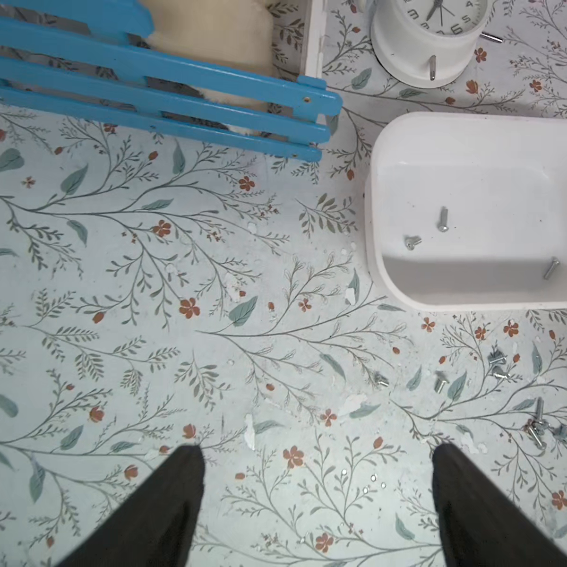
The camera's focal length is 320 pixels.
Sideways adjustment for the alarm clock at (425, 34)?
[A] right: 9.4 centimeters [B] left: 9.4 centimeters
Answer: A
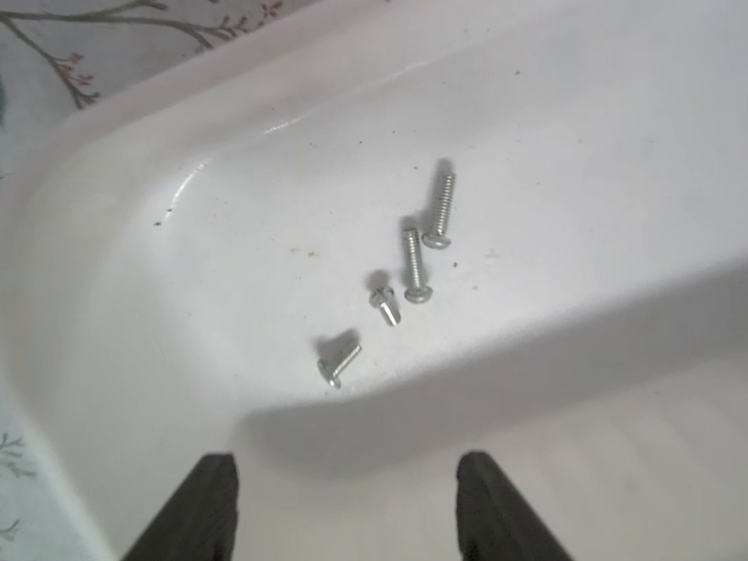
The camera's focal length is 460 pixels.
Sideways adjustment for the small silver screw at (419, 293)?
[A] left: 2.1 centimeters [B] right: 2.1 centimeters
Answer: B
